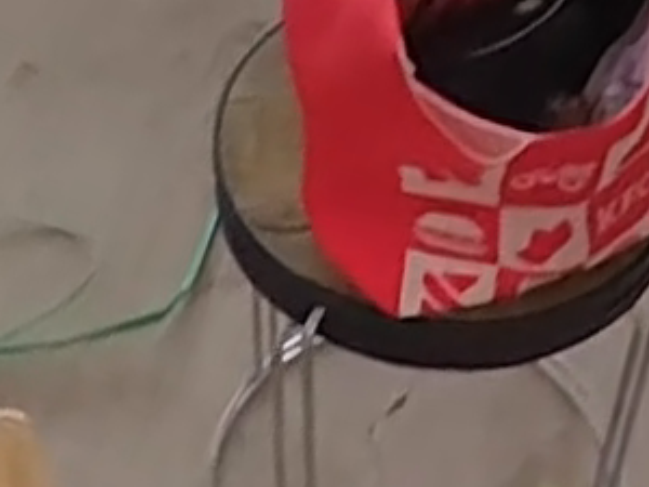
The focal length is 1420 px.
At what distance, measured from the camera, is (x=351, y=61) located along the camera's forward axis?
62.8cm

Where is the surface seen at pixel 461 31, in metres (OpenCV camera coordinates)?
(0.078, -0.120, 0.798)

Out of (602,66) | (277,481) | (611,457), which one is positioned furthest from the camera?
(277,481)

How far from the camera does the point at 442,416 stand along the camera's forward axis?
1211 mm

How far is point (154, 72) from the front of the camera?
1.467 meters

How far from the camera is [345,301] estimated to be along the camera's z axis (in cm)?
77.9

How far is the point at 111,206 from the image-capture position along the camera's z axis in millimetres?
1449

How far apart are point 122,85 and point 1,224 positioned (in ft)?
0.595

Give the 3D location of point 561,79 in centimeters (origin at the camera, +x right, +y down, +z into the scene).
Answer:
(12.6, -8.7, 74.7)

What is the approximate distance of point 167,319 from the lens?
131.7 cm

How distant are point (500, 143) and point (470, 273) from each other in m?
0.115

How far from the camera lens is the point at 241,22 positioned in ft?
4.990

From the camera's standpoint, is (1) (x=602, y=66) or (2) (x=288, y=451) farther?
(2) (x=288, y=451)

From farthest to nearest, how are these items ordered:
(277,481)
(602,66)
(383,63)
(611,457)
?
(277,481) > (611,457) > (602,66) > (383,63)

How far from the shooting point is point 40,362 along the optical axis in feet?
4.201

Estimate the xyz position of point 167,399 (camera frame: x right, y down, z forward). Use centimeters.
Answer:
(-14.1, 14.1, 129.9)

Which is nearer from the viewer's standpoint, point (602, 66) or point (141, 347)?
point (602, 66)

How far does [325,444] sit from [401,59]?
62.7cm

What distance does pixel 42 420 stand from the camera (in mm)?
1267

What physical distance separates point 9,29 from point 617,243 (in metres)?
0.844

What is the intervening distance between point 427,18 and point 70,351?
1.999 feet

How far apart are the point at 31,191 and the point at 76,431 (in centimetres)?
27.5

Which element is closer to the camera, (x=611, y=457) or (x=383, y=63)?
(x=383, y=63)
